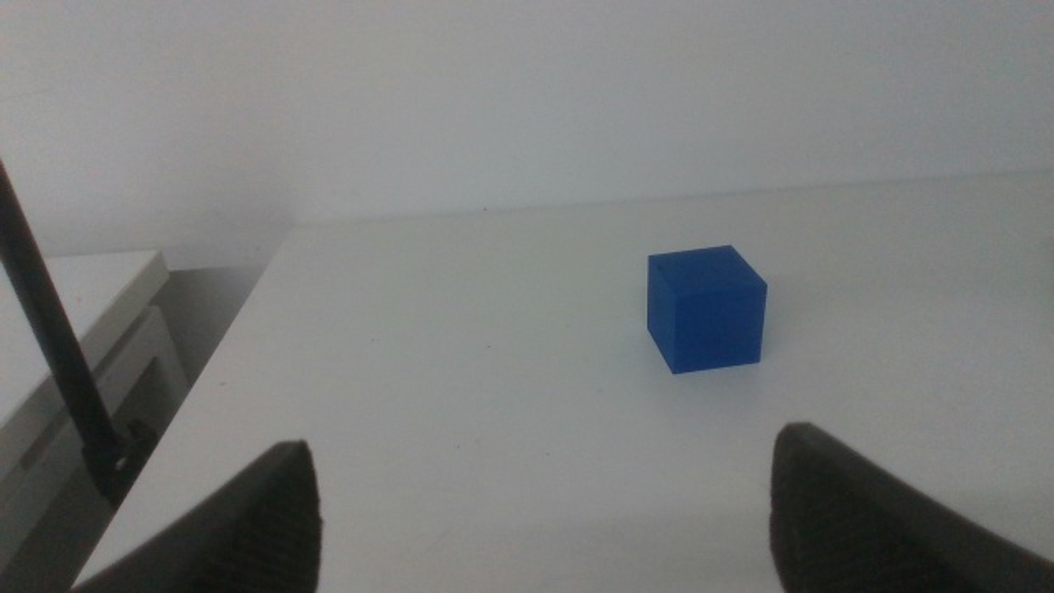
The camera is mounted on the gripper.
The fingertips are 16 cm off the work surface.
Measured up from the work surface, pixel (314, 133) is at 8 cm.
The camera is 25 cm above the work surface.
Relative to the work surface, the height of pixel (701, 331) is 3 cm.
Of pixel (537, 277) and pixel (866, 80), pixel (866, 80) is higher.
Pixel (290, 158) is 6 cm above the work surface.
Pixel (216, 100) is 12 cm above the work surface.
